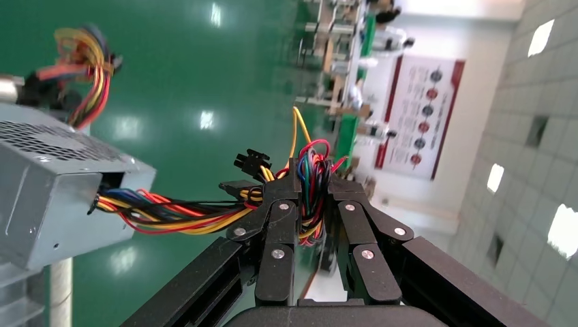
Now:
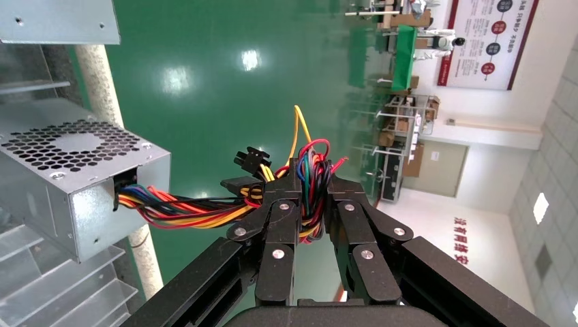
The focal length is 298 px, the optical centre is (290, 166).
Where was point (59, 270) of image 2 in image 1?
out of view
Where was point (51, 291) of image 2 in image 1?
out of view
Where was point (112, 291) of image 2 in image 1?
out of view
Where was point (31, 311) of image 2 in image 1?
out of view
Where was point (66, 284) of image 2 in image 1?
out of view
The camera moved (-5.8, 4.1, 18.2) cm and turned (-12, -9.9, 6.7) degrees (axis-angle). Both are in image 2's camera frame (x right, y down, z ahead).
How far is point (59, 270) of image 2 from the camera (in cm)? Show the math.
Same point in image 1: out of view, so can't triangulate
Depth by eye ~ 38.5 cm
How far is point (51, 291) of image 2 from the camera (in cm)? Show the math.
Same point in image 1: out of view, so can't triangulate
Depth by eye ~ 36.6 cm
